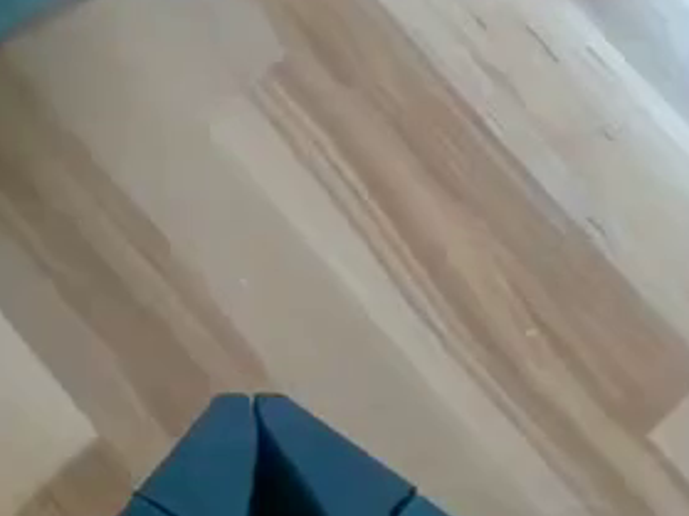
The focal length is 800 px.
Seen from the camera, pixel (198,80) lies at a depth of 26.1 cm.
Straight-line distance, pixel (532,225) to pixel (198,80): 12.0 cm.
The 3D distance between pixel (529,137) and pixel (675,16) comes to 7.8 cm.
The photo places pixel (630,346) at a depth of 28.3 cm.
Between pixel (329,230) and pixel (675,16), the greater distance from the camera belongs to pixel (675,16).
